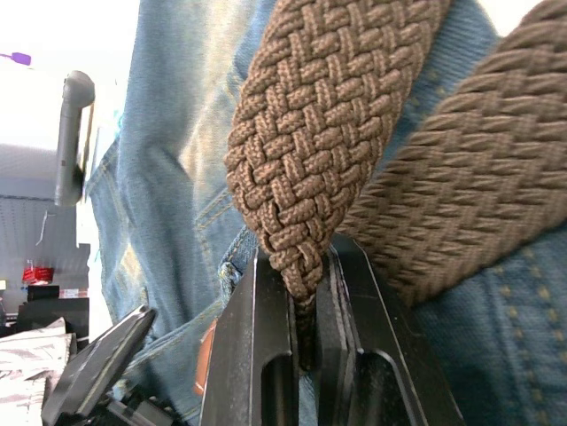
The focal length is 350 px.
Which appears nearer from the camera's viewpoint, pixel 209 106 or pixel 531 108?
pixel 531 108

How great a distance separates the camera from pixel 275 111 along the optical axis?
7.0 cm

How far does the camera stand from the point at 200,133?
0.614 feet

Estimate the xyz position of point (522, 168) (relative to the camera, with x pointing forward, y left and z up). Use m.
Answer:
(0.065, -0.046, 0.008)

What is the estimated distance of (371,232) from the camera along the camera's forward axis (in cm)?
8.8

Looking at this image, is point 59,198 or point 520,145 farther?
point 59,198

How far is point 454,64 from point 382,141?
27 mm

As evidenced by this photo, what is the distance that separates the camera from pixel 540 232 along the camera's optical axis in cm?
6.8

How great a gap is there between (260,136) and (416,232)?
4.2cm

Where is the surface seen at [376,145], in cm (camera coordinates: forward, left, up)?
(7.3, -2.0, 1.4)

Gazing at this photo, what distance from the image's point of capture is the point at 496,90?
0.217 ft

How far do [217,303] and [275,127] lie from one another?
4.98 inches

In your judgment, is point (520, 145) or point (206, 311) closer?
point (520, 145)

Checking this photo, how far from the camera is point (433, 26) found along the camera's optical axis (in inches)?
2.86

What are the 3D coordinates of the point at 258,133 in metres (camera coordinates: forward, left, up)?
(0.071, 0.005, 0.016)

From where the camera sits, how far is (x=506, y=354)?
75 mm

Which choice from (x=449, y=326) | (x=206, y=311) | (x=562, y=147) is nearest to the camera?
(x=562, y=147)

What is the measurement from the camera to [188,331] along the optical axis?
0.619 ft

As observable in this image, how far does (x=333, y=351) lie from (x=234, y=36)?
0.158 m

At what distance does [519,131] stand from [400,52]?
2.8 centimetres

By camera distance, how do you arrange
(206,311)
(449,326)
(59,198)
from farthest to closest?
(59,198) → (206,311) → (449,326)

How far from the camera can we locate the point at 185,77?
208 mm
